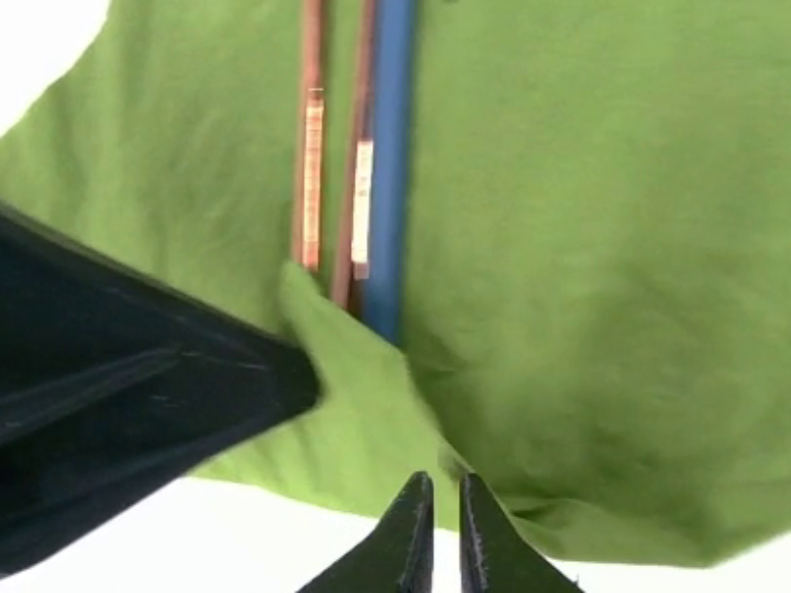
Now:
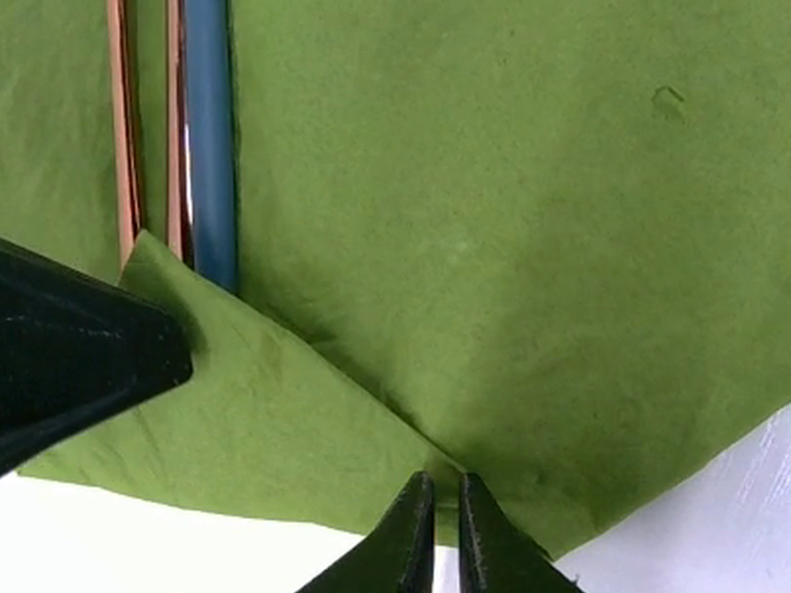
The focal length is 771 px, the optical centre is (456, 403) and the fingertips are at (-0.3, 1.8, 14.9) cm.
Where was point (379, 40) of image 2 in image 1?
[553, 104]
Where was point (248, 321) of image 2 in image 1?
[382, 350]
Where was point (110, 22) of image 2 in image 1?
[302, 76]
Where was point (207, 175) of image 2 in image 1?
[380, 215]
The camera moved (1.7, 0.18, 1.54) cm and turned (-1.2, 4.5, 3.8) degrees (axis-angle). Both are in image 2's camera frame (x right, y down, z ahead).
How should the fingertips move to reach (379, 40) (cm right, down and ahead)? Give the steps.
Match in image 1: (553, 104)
Lens distortion: small
Without the rotation = (553, 104) rotated by (1.2, -4.5, -3.8) degrees = (472, 83)
Parallax in x = 472 − 379 = 93 px
Pixels from centre = 472 − 456 = 16 px
Depth = (focal length × move right − pixels from centre × move ahead) ÷ parallax = (771 × 1.7 − 16 × 1.54) ÷ 93 = (1310.7 − 24.64) ÷ 93 = 1286.06 ÷ 93 = 13.8 cm
Right of the camera = (x − centre x) × depth ÷ focal length = (379 − 456) × 13.8 ÷ 771 = -1.4 cm
Down from the camera = (y − centre y) × depth ÷ focal length = (40 − 403) × 13.8 ÷ 771 = -6.5 cm
From the fingertips = (right, down, depth) − fingertips = (-1.4, -6.5, 13.8) − (-0.3, 1.8, 14.9) = (-1.1, -8.3, -1.1) cm
If I closed now, would that point be between the fingertips? no
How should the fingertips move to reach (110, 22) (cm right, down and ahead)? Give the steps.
Match in image 1: (302, 76)
Lens distortion: small
Without the rotation = (302, 76) rotated by (1.2, -4.5, -3.8) degrees = (213, 63)
Parallax in x = 213 − 110 = 103 px
Pixels from centre = 213 − 456 = -243 px
Depth = (focal length × move right − pixels from centre × move ahead) ÷ parallax = (771 × 1.7 − (-243) × 1.54) ÷ 103 = (1310.7 − (-374.22)) ÷ 103 = 1684.92 ÷ 103 = 16.4 cm
Right of the camera ≈ -7.4 cm
Down from the camera ≈ -8.3 cm
From the fingertips = (right, down, depth) − fingertips = (-7.4, -8.3, 16.4) − (-0.3, 1.8, 14.9) = (-7.1, -10.1, 1.5) cm
If I closed now, would that point be between the fingertips? no
